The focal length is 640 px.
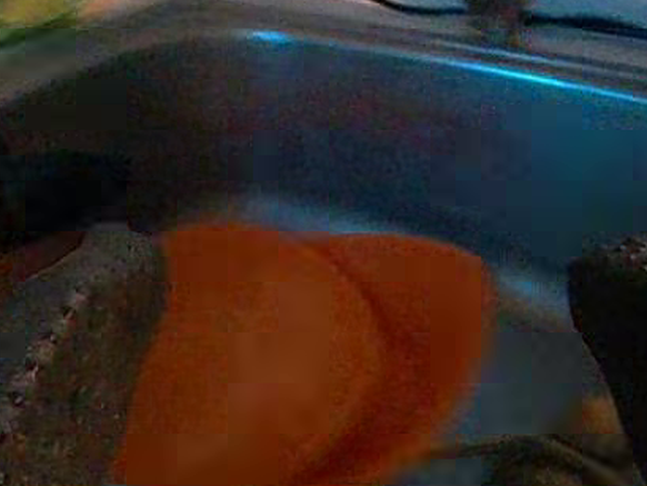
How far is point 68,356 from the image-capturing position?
0.069 meters

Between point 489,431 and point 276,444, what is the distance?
17.5 cm

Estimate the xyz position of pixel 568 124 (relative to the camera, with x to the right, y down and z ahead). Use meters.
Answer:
(0.158, -0.076, 0.402)

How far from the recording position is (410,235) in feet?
1.622

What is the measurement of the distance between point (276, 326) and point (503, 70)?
222 mm

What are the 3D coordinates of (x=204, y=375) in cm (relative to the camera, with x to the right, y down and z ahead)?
(-5.9, 6.6, 32.5)

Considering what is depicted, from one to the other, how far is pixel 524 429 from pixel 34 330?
389 millimetres

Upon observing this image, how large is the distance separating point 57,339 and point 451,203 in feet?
1.380

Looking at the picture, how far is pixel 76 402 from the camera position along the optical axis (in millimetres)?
71

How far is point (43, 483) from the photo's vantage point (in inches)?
2.56

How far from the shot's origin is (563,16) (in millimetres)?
454

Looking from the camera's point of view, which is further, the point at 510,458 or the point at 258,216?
the point at 258,216

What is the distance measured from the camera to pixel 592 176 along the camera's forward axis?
0.410 metres

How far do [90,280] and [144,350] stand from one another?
0.064 ft

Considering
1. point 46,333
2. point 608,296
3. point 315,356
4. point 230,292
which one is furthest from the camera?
point 230,292

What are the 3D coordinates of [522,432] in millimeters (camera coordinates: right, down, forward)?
(125, 119, 406)

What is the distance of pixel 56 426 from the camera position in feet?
0.220

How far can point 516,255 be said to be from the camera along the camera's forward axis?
463mm

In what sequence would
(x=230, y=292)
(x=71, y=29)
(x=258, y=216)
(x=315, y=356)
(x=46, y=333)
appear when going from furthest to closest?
1. (x=258, y=216)
2. (x=71, y=29)
3. (x=230, y=292)
4. (x=315, y=356)
5. (x=46, y=333)

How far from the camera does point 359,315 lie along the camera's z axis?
0.352 meters

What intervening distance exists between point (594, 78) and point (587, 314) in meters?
0.342

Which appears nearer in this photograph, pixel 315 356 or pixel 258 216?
pixel 315 356
